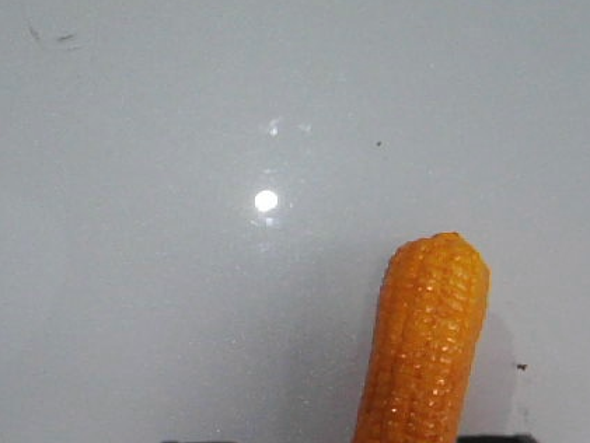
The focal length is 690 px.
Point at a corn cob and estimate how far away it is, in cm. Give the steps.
Location: (433, 297)
Opposite edges: (363, 395), (460, 413)
Span in the image = √((460 - 363)² + (413 - 395)²) = 99 px
Actual span ≈ 3.7 cm
Depth = focal length · actual span / span in the image = 690 · 3.7 / 99 = 25.8 cm
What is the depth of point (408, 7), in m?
0.377
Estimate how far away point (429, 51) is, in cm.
36.5
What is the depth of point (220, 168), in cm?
35.8
